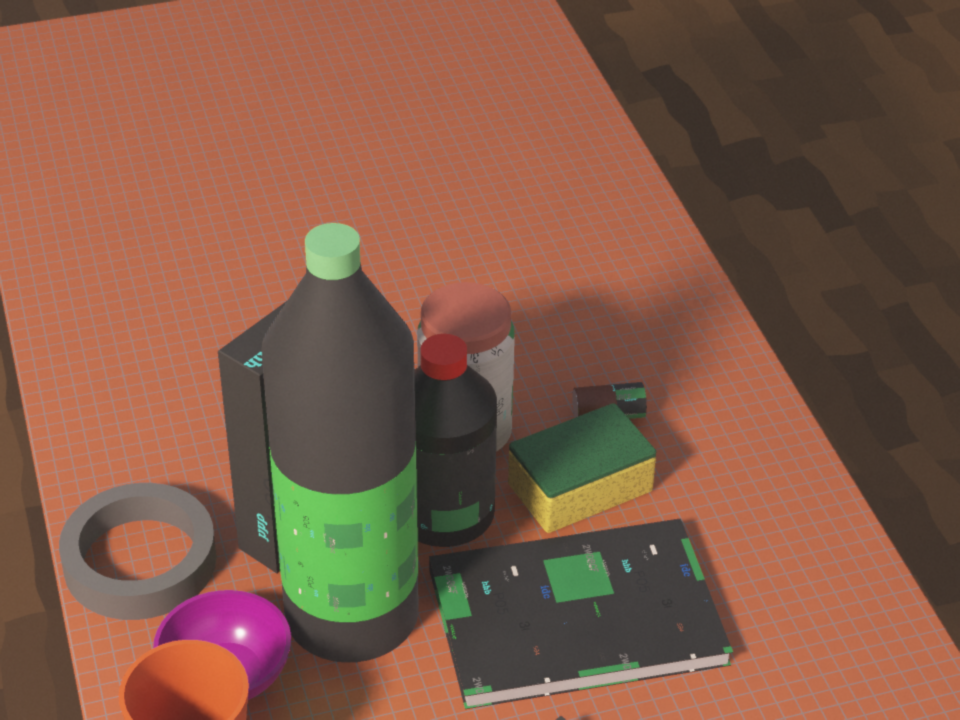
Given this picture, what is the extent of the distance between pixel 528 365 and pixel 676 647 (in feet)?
0.97

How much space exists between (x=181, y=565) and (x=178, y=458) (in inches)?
4.96

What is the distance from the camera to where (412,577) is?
124.2 centimetres

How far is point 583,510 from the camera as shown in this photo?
1341 mm

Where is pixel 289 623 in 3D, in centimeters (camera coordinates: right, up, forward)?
(-12.3, -17.0, 126.5)

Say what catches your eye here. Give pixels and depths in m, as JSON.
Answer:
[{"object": "sponge", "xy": [581, 467], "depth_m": 1.330}]

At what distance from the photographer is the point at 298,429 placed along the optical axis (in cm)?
112.3

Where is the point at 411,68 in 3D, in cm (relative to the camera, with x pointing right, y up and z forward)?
(-6.1, 26.1, 175.6)

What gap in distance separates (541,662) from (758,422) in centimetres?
28.6

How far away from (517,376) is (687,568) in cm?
23.0

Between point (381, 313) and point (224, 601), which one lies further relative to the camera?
point (224, 601)

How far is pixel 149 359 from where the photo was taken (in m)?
1.47

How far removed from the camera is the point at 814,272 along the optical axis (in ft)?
8.79

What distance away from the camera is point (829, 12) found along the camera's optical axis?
3167 millimetres

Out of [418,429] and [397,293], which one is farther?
[397,293]

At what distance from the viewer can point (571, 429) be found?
135.8 centimetres

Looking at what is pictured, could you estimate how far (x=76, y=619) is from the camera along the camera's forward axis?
127.9 centimetres

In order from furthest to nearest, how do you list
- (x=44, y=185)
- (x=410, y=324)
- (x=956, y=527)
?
1. (x=956, y=527)
2. (x=44, y=185)
3. (x=410, y=324)
